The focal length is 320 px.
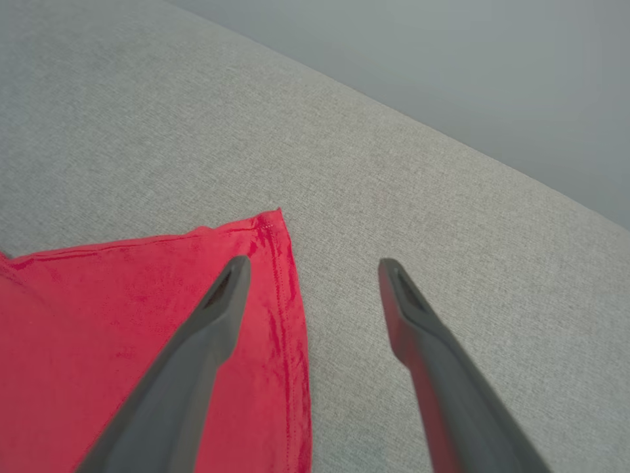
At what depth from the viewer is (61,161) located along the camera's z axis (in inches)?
10.33

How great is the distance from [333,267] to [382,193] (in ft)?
0.284

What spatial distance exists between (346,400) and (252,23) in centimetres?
58.5

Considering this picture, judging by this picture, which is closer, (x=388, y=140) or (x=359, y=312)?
(x=359, y=312)

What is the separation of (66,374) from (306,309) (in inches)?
6.42

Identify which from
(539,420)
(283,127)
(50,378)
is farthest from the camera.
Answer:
(283,127)

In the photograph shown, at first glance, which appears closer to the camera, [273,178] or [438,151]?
[273,178]

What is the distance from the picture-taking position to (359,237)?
0.270 metres

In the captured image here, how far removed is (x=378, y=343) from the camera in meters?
0.239

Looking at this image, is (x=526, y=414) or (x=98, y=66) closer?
(x=526, y=414)

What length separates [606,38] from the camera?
0.351 m

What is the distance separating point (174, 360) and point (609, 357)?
348 mm

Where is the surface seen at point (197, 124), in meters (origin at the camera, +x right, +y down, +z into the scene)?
(-0.110, -0.104, 0.294)

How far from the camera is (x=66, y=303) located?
0.217m

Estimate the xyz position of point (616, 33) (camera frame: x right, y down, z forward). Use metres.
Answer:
(0.328, -0.221, 0.343)

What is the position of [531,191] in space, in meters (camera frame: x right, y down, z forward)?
(0.218, -0.045, 0.331)

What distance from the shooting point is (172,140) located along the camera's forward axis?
0.929ft

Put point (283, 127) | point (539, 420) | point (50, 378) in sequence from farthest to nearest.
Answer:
1. point (283, 127)
2. point (539, 420)
3. point (50, 378)

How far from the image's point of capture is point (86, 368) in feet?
0.658

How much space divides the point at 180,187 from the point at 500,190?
0.984 feet

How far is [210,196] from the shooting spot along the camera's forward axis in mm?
266

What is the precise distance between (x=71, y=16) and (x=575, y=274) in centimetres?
57.8

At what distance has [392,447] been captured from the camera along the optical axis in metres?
0.217
